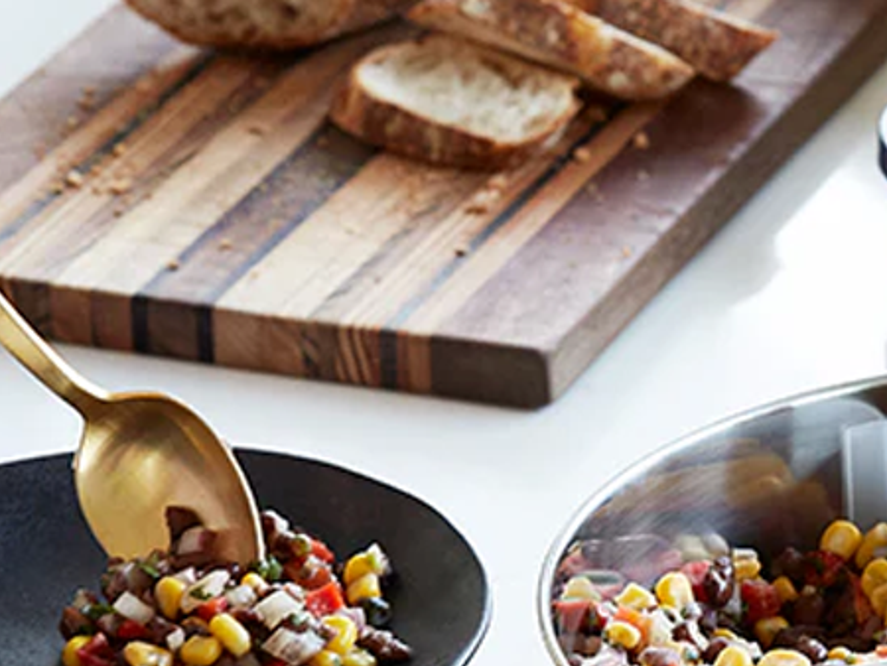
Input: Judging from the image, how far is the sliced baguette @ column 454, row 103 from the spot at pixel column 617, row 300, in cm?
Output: approximately 12.2 centimetres
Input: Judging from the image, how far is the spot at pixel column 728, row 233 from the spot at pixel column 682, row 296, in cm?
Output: approximately 4.9 centimetres
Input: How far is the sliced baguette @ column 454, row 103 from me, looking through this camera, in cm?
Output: approximately 131.8 centimetres
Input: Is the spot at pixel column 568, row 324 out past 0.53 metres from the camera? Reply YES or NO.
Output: YES
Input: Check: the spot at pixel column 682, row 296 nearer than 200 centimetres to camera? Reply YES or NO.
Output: YES
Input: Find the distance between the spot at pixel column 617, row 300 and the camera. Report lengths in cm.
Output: approximately 123.6 centimetres
